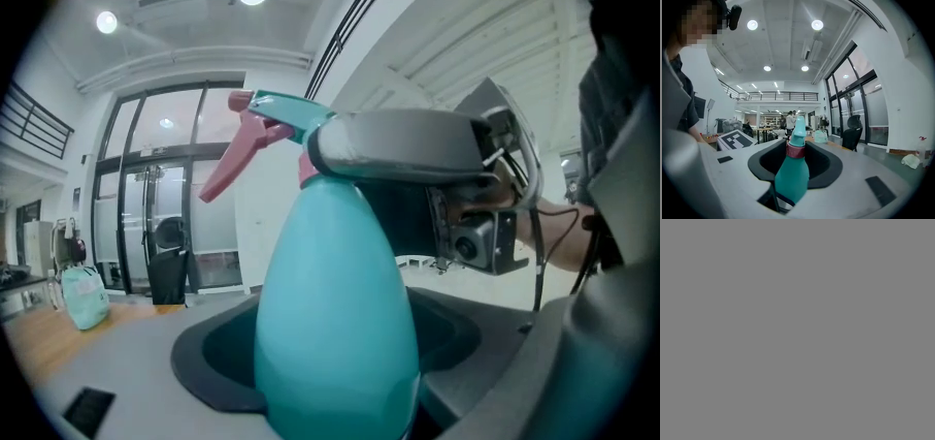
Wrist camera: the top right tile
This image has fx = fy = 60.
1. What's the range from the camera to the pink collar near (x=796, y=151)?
roughly 8.1 cm
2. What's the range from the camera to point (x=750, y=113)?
roughly 513.0 cm
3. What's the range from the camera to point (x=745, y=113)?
roughly 517.5 cm
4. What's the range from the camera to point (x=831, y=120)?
roughly 391.7 cm
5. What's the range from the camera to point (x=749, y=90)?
roughly 512.3 cm
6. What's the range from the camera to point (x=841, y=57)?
roughly 235.3 cm
